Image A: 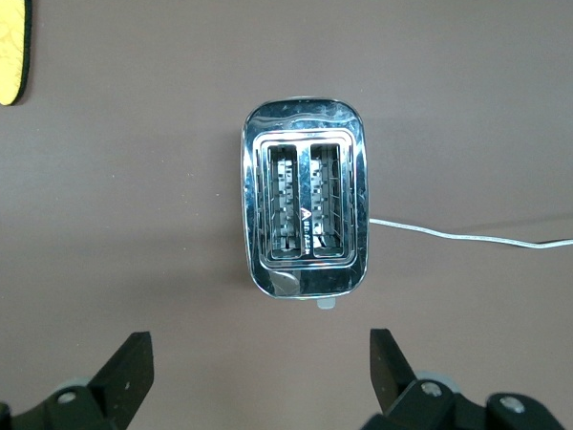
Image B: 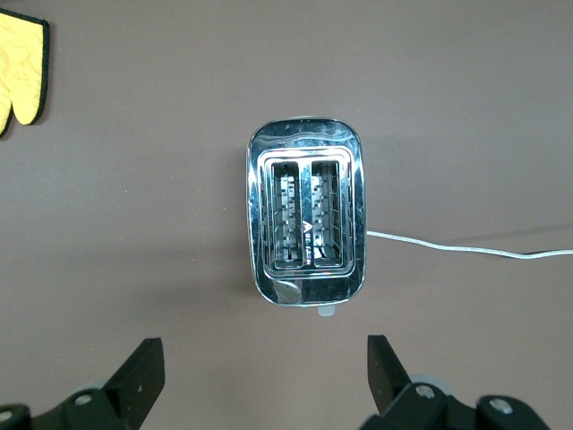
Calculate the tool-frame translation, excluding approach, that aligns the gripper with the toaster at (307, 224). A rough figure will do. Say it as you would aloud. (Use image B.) thirty-eight millimetres right / fourteen millimetres up
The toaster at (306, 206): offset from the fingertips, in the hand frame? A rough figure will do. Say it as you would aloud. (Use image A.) thirty-eight millimetres right / twenty-one millimetres up / two hundred ninety-nine millimetres forward
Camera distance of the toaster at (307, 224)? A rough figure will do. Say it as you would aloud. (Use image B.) four hundred fifty-nine millimetres
